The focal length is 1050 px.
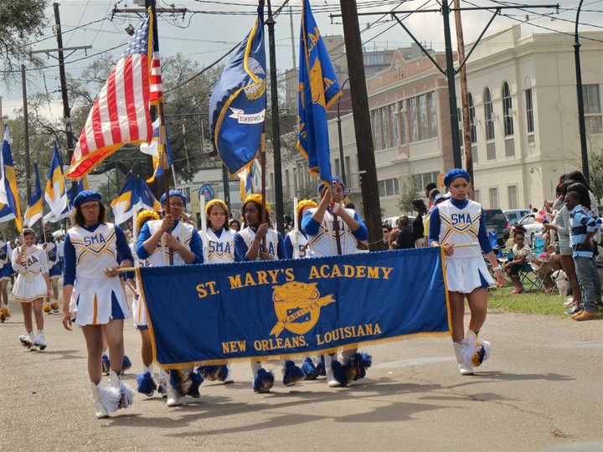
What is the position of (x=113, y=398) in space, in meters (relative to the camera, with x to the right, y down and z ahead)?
(-1.63, 1.49, 9.10)

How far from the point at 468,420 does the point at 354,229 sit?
9.62ft

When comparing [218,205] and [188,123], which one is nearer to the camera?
[218,205]

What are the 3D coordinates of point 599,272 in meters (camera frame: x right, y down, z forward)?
(4.64, 0.72, 16.41)

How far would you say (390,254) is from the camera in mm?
9977

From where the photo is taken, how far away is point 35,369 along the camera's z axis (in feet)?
45.2

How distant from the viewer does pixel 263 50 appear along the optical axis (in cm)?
1089

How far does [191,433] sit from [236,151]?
3342 millimetres

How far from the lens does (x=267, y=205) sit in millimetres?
10555

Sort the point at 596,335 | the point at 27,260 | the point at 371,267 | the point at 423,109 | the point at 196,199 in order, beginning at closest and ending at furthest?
the point at 371,267, the point at 596,335, the point at 27,260, the point at 196,199, the point at 423,109

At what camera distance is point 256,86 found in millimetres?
10625

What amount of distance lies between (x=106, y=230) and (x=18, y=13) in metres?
27.6

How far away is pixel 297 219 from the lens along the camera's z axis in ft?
37.0

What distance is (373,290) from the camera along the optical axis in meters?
9.91

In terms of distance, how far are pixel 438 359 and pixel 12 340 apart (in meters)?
10.2

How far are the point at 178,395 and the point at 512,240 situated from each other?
48.5ft

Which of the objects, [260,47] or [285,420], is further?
[260,47]

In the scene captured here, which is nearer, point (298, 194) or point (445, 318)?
point (445, 318)

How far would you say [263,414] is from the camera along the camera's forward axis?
877cm

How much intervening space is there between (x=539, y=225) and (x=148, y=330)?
75.2 feet

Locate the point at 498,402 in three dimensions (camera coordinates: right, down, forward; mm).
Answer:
(1569, 1402, 8375)

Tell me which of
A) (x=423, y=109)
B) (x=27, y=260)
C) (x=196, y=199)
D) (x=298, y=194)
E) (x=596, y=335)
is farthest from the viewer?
(x=298, y=194)

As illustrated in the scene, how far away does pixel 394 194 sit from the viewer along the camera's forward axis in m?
70.2
